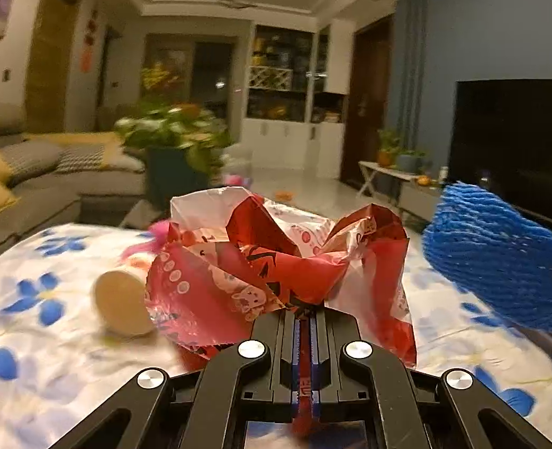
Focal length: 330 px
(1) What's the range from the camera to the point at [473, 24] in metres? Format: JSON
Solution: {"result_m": 1.88}
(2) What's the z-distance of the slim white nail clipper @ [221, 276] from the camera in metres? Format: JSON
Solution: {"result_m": null}
